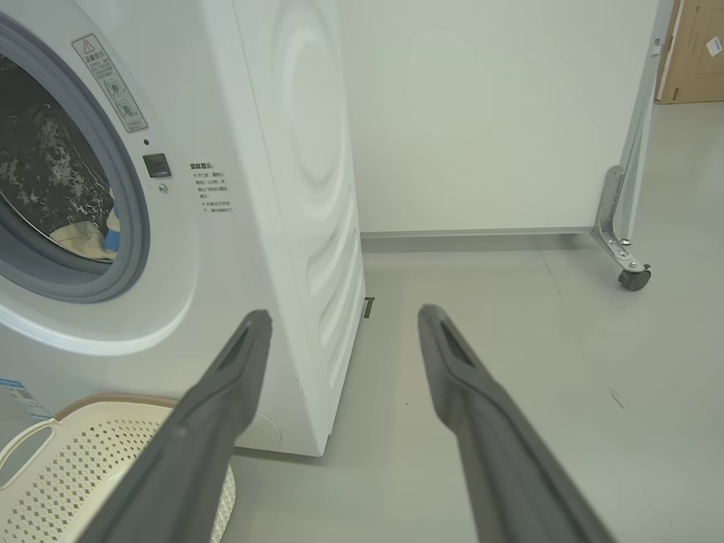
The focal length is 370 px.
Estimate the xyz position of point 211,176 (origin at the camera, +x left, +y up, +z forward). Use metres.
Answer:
(0.127, 0.080, 0.310)

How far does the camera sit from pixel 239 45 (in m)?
0.286

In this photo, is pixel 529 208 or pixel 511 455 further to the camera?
pixel 529 208

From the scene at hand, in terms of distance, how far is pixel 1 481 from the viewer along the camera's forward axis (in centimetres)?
59.8

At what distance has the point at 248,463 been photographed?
56.7 centimetres

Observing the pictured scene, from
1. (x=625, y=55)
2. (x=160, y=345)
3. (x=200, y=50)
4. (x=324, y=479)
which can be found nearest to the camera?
(x=200, y=50)

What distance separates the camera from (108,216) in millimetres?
538

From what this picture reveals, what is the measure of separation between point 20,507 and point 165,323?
1.015ft

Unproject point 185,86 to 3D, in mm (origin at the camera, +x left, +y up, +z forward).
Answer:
(133, 140, 273)

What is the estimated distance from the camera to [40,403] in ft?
1.973

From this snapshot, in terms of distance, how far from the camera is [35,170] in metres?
0.507

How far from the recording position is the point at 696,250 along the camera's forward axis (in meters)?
0.956

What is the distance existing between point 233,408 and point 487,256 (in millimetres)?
1023

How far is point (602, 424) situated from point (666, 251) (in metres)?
0.625

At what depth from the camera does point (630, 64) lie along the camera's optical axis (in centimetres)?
77.2

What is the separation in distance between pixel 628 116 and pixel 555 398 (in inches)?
25.21

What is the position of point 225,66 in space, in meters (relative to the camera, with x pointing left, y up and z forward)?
(0.101, 0.152, 0.271)

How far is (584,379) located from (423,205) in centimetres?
53.6

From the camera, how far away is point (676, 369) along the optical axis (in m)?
0.655

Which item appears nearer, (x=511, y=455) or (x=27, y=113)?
(x=511, y=455)

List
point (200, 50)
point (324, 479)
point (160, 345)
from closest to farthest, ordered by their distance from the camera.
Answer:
1. point (200, 50)
2. point (160, 345)
3. point (324, 479)

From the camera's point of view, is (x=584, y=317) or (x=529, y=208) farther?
(x=529, y=208)

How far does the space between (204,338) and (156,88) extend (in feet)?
0.883
